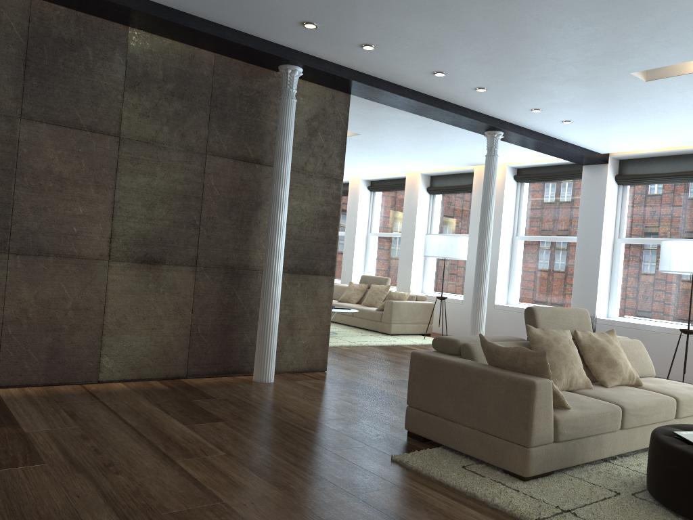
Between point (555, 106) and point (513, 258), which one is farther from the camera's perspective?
point (513, 258)

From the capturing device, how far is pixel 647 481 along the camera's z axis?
334 centimetres

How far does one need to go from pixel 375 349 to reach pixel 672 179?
183 inches

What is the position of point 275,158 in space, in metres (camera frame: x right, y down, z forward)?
(-0.65, -0.93, 5.50)

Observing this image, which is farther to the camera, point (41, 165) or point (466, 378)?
point (41, 165)

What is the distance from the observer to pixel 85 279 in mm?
4762

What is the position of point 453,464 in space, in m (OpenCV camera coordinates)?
(0.63, 1.21, 3.55)

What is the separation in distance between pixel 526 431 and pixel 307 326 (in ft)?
10.1

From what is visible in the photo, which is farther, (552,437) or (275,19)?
(275,19)

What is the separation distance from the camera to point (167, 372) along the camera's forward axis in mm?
5210

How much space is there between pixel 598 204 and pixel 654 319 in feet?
5.83

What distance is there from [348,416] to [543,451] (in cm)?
157

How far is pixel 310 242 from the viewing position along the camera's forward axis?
6061 mm

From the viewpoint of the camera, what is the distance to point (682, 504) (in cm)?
299

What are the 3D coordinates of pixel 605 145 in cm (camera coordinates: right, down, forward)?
(344, -152, 799)

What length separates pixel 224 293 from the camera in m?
5.50

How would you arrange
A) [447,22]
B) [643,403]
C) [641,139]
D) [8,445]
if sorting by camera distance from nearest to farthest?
[8,445] → [643,403] → [447,22] → [641,139]

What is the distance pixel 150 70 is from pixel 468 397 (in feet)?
11.9

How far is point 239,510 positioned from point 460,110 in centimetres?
516

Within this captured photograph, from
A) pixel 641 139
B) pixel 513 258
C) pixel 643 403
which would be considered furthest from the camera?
pixel 513 258

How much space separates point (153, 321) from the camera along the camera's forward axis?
512cm

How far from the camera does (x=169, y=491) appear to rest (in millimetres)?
2835

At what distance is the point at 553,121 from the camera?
698cm
